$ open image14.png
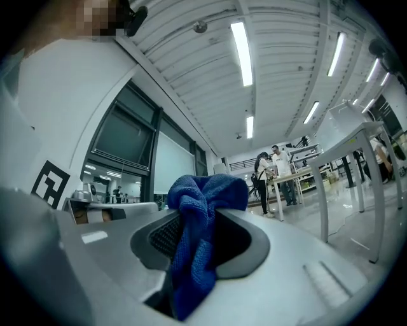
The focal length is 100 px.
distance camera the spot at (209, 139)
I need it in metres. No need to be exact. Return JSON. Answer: {"answer_m": 3.8}
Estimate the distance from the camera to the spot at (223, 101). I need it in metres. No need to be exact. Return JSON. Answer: {"answer_m": 2.2}
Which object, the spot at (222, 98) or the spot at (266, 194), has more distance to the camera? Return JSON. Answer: {"answer": "spot at (222, 98)"}
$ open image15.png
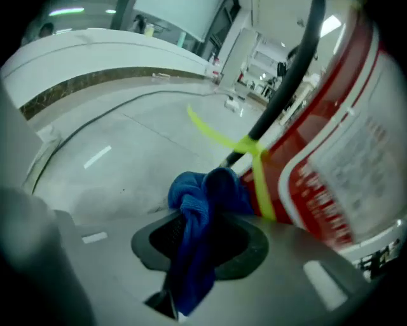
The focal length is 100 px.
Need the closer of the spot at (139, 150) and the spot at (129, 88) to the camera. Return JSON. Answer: {"answer": "spot at (139, 150)"}
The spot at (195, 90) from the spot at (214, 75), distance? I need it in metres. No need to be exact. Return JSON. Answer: {"answer_m": 1.3}
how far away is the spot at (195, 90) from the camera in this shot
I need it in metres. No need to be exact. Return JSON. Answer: {"answer_m": 0.7}
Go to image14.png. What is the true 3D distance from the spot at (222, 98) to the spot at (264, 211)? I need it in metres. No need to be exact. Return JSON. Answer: {"answer_m": 2.8}
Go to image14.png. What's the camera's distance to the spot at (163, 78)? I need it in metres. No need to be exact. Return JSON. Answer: {"answer_m": 1.5}
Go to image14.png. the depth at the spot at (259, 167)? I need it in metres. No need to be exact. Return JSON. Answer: {"answer_m": 2.0}
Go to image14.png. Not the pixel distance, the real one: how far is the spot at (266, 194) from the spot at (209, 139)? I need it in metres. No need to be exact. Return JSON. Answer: {"answer_m": 2.8}
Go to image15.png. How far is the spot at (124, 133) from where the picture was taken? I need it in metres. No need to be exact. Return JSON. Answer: {"answer_m": 0.2}
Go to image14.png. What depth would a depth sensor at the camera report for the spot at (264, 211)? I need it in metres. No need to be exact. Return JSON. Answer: {"answer_m": 1.7}
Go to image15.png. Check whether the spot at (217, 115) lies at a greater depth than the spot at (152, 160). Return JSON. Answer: {"answer": true}
